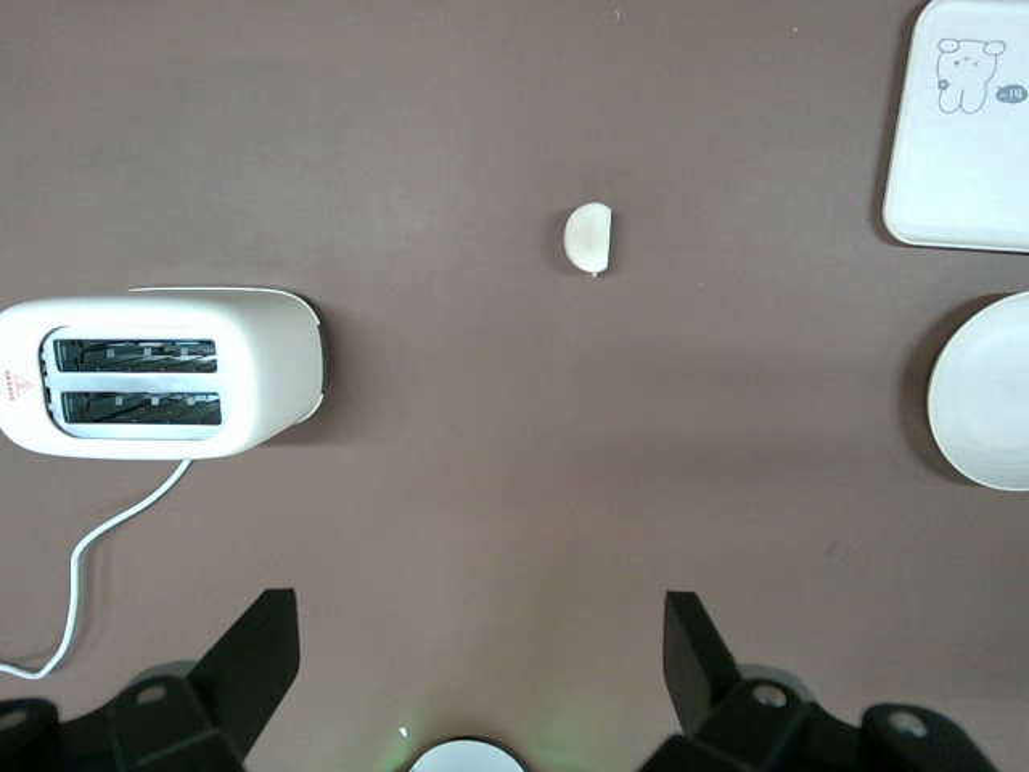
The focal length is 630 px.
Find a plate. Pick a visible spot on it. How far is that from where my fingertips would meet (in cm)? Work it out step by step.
Where the fingertips would meet: pixel (480, 628), depth ≈ 16.4 cm
Plate: pixel (981, 373), depth ≈ 61.3 cm
Ahead = object depth - fingertip depth = 61.3 - 16.4 = 44.9 cm
Right of the fingertips ≈ 46.9 cm
Down from the fingertips ≈ -8.1 cm
Total distance = √(ahead² + right² + down²) = √(44.9² + 46.9² + (-8.1)²) = 65.4 cm
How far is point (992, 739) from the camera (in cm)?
69.2
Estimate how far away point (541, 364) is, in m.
0.629
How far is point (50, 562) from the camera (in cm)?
68.3
